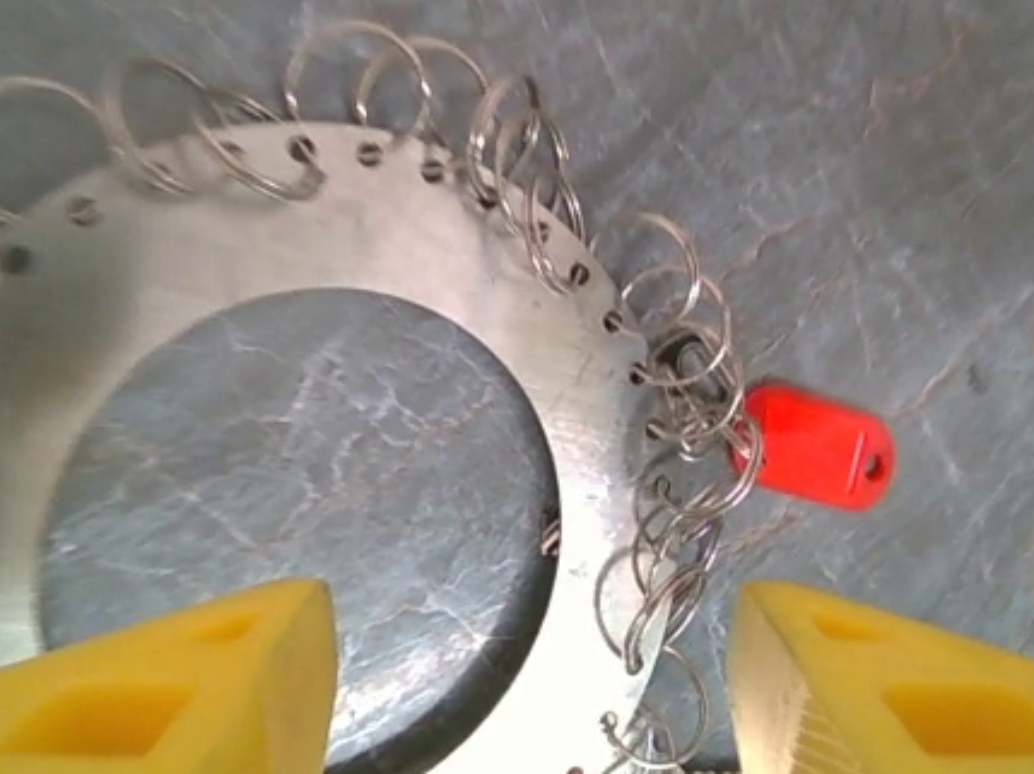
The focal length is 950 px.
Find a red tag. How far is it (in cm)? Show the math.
Location: (827, 449)
Endpoints: (802, 495), (830, 401)
Apparent size = √((830 − 802)² + (495 − 401)²) = 98 px
Actual size ≈ 2.2 cm
Depth = focal length × actual size ÷ apparent size = 950 × 2.2 ÷ 98 = 21.3 cm
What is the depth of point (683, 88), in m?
0.191
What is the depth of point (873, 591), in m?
0.220
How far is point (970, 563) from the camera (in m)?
0.235
